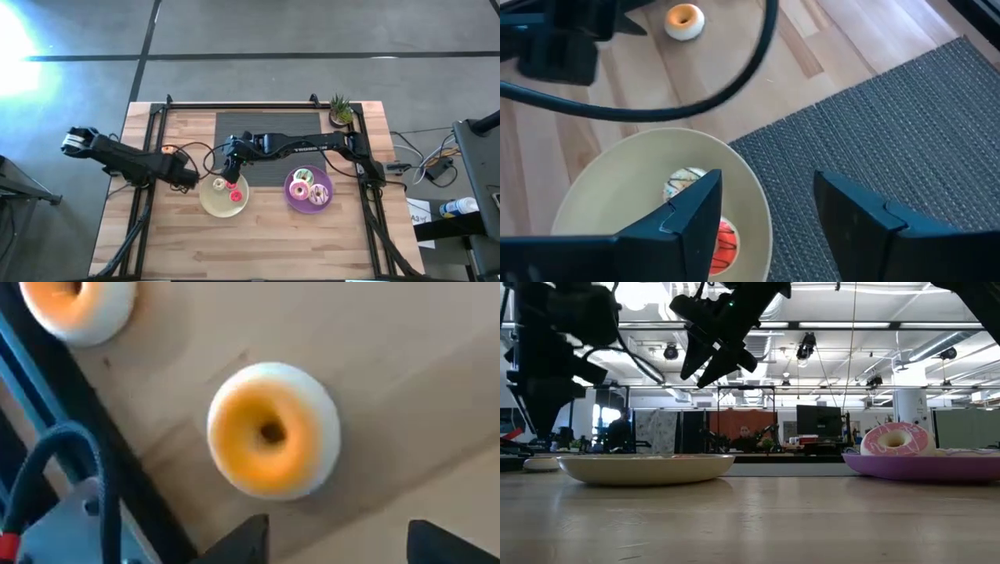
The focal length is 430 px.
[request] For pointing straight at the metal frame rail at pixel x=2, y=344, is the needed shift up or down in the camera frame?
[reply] Go up.
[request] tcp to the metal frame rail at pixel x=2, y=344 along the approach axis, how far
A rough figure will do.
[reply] Approximately 97 mm.
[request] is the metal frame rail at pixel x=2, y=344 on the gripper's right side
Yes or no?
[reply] no
